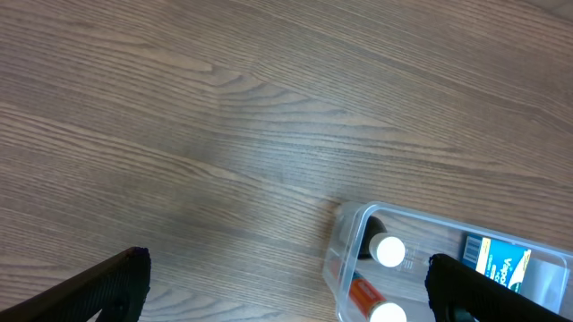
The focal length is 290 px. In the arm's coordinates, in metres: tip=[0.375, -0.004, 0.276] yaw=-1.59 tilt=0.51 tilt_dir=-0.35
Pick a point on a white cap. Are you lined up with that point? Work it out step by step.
White cap: pixel (387, 247)
Where the gripper would land: (245, 193)
Offset right in the picture ≈ 0.131 m
Offset up in the picture ≈ -0.042 m
Picture right, in the arm's axes = (cos(yaw), sin(yaw)) = (cos(-1.59), sin(-1.59)) = (-0.019, -1.000)
Picture up, in the arm's axes = (-sin(yaw), cos(yaw)) = (1.000, -0.019)
Move = offset right * picture right + offset up * picture up = 0.131 * (-0.019, -1.000) + (-0.042) * (1.000, -0.019) = (-0.044, -0.130) m
New position = tip + move = (0.375, -0.004) + (-0.044, -0.130) = (0.331, -0.134) m
Distance to move = sqrt((-0.044)^2 + (-0.130)^2) = 0.137 m
Lined up (within 0.02 m)? 0.137 >= 0.02, so no
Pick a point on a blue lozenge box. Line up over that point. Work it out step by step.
Blue lozenge box: pixel (498, 258)
Where the gripper would land: (245, 193)
Offset right in the picture ≈ 0.339 m
Offset up in the picture ≈ -0.087 m
Picture right, in the arm's axes = (cos(yaw), sin(yaw)) = (cos(-1.59), sin(-1.59)) = (-0.019, -1.000)
Picture up, in the arm's axes = (-sin(yaw), cos(yaw)) = (1.000, -0.019)
Move = offset right * picture right + offset up * picture up = 0.339 * (-0.019, -1.000) + (-0.087) * (1.000, -0.019) = (-0.093, -0.337) m
New position = tip + move = (0.375, -0.004) + (-0.093, -0.337) = (0.282, -0.341) m
Distance to move = sqrt((-0.093)^2 + (-0.337)^2) = 0.350 m
Already lined up (within 0.02 m)? 0.350 >= 0.02, so no
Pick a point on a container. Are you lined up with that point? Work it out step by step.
Container: pixel (431, 233)
Where the gripper would land: (245, 193)
Offset right in the picture ≈ 0.265 m
Offset up in the picture ≈ -0.058 m
Picture right, in the arm's axes = (cos(yaw), sin(yaw)) = (cos(-1.59), sin(-1.59)) = (-0.019, -1.000)
Picture up, in the arm's axes = (-sin(yaw), cos(yaw)) = (1.000, -0.019)
Move = offset right * picture right + offset up * picture up = 0.265 * (-0.019, -1.000) + (-0.058) * (1.000, -0.019) = (-0.063, -0.264) m
New position = tip + move = (0.375, -0.004) + (-0.063, -0.264) = (0.312, -0.268) m
Distance to move = sqrt((-0.063)^2 + (-0.264)^2) = 0.271 m
Lined up (within 0.02 m)? 0.271 >= 0.02, so no
